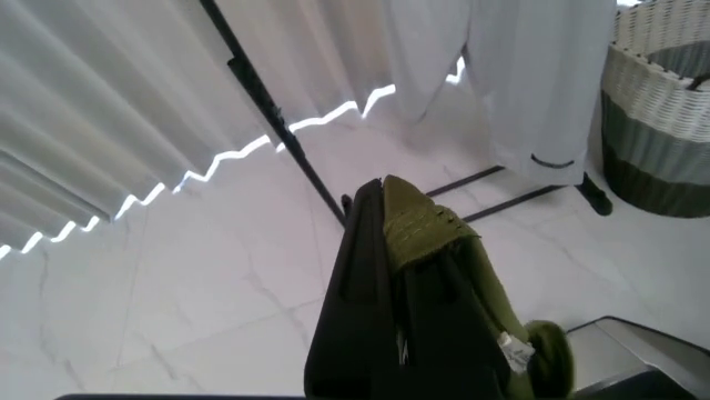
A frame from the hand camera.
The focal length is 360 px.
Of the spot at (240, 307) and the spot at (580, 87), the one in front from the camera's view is the spot at (580, 87).
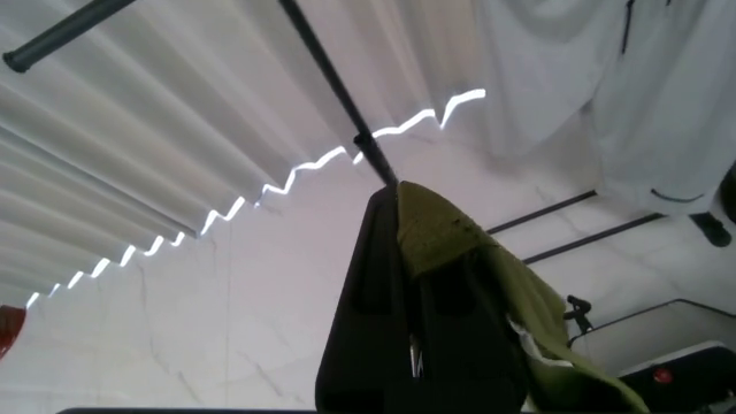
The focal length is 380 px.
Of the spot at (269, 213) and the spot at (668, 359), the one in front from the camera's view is the spot at (668, 359).
